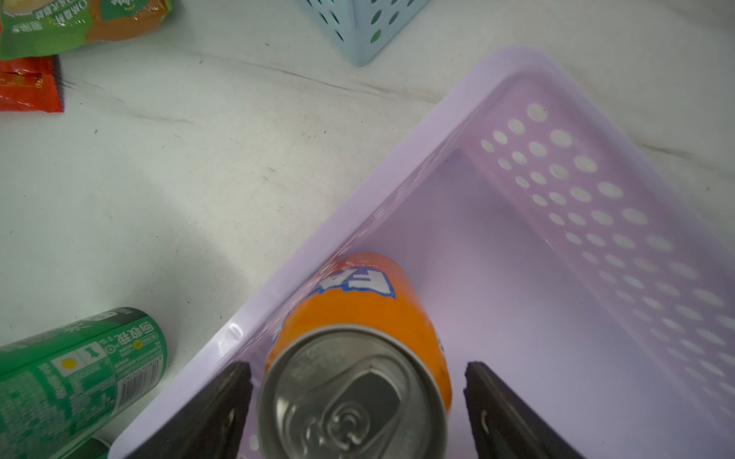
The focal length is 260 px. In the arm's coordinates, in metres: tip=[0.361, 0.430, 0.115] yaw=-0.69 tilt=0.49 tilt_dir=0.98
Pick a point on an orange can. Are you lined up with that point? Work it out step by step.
Orange can: at (358, 373)
Where the gripper would land: (358, 376)
Gap right in the picture: about 0.001 m
Gap up in the picture: about 0.013 m
Picture right, in the arm's axes = (cos(yaw), sin(yaw)) = (cos(-0.69), sin(-0.69)) = (0.771, -0.637)
Picture up, in the arm's axes = (-sin(yaw), cos(yaw)) = (0.637, 0.771)
Move = gap right * picture right + gap up * picture up = 0.001 * (0.771, -0.637) + 0.013 * (0.637, 0.771) = (0.009, 0.009) m
Goal = tip + move = (0.361, 0.430) + (0.009, 0.009) = (0.370, 0.439) m
Distance to move = sqrt(0.009^2 + 0.009^2) = 0.013 m
Lined up (within 0.02 m)? 0.013 < 0.02, so yes
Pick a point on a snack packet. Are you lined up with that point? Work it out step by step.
Snack packet: at (95, 18)
Where the gripper would land: (358, 376)
Gap right in the picture: about -0.181 m
Gap up in the picture: about 0.184 m
Picture right, in the arm's axes = (cos(yaw), sin(yaw)) = (cos(-0.69), sin(-0.69)) = (0.771, -0.637)
Picture up, in the arm's axes = (-sin(yaw), cos(yaw)) = (0.637, 0.771)
Move = gap right * picture right + gap up * picture up = -0.181 * (0.771, -0.637) + 0.184 * (0.637, 0.771) = (-0.022, 0.257) m
Goal = tip + move = (0.361, 0.430) + (-0.022, 0.257) = (0.339, 0.687) m
Distance to move = sqrt((-0.022)^2 + 0.257^2) = 0.258 m
Lined up (within 0.02 m)? 0.258 >= 0.02, so no
